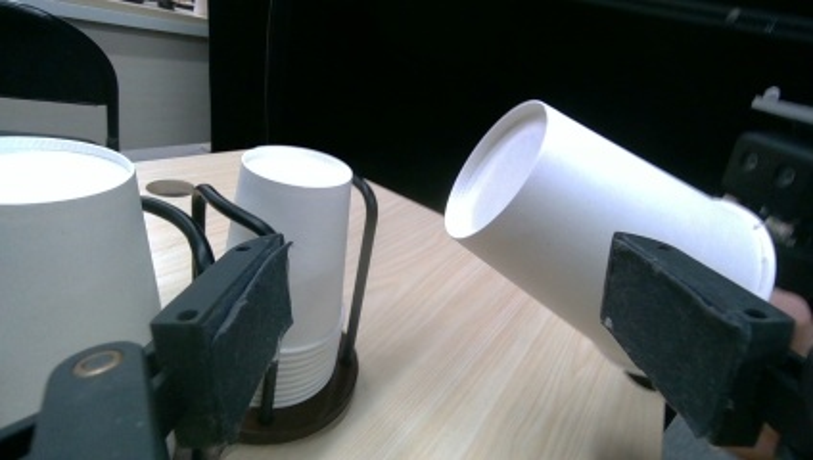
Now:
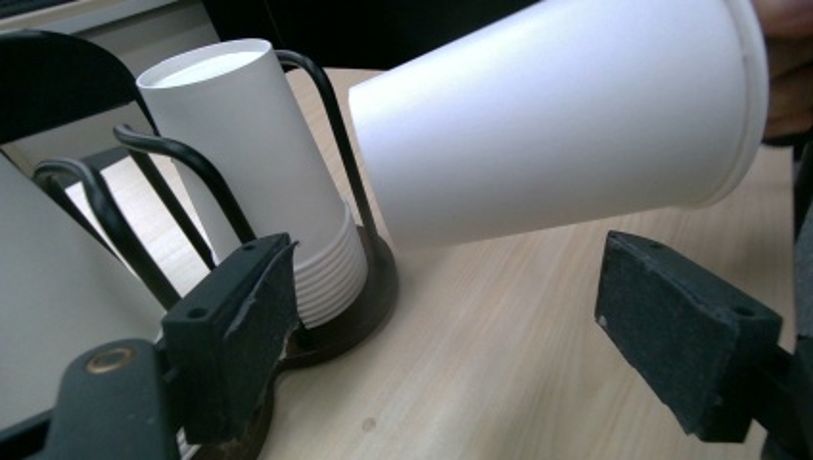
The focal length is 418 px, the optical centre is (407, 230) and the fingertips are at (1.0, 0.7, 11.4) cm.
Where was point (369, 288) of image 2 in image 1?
[332, 383]
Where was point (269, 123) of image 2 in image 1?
[329, 232]
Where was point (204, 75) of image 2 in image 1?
[304, 183]
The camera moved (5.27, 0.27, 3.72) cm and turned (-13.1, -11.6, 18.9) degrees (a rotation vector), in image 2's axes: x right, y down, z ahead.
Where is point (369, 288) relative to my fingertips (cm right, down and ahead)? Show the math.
In image 1: (332, 383)
Lens distortion: small
With the camera's turn undone = (332, 383) rotated by (13.1, 11.6, -18.9) degrees = (453, 284)
Parallax in x = 453 - 369 = 84 px
Pixels from centre = 453 - 407 = 46 px
Depth = (focal length * move right - pixels from centre * move ahead) / parallax = (418 * 5.27 - 46 * 3.72) / 84 = (2202.86 - 171.12) / 84 = 2031.74 / 84 = 24.2 cm
Right of the camera = (x - centre x) * depth / focal length = (369 - 407) * 24.2 / 418 = -2.2 cm
Down from the camera = (y - centre y) * depth / focal length = (288 - 230) * 24.2 / 418 = 3.4 cm
Offset = (right, down, depth) - fingertips = (-2.2, 3.4, 24.2) - (1.0, 0.7, 11.4) = (-3.2, 2.7, 12.8) cm
Is that point where the fingertips would close? no
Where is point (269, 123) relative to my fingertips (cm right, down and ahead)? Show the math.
In image 1: (329, 232)
Lens distortion: small
With the camera's turn undone = (329, 232) rotated by (13.1, 11.6, -18.9) degrees = (402, 149)
Parallax in x = 402 - 269 = 133 px
Pixels from centre = 402 - 407 = -5 px
Depth = (focal length * move right - pixels from centre * move ahead) / parallax = (418 * 5.27 - (-5) * 3.72) / 133 = (2202.86 - (-18.6)) / 133 = 2221.46 / 133 = 16.7 cm
Right of the camera = (x - centre x) * depth / focal length = (269 - 407) * 16.7 / 418 = -5.5 cm
Down from the camera = (y - centre y) * depth / focal length = (123 - 230) * 16.7 / 418 = -4.3 cm
Offset = (right, down, depth) - fingertips = (-5.5, -4.3, 16.7) - (1.0, 0.7, 11.4) = (-6.5, -5.0, 5.3) cm
Is that point where the fingertips would close? no
